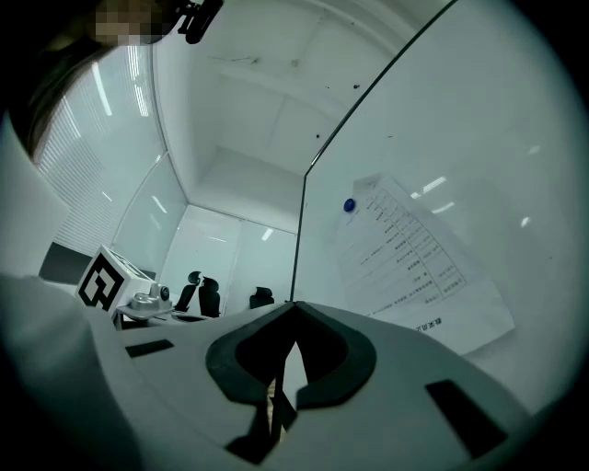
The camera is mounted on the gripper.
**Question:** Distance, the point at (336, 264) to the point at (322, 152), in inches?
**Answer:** 19.1 in.

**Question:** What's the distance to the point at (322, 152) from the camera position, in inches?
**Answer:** 21.2 in.

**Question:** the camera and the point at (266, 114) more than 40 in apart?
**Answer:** Yes.

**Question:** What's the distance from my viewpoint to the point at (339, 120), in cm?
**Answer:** 195.1 cm.

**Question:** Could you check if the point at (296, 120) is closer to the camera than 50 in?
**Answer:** No.

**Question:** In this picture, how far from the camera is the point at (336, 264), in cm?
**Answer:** 28.3 cm.

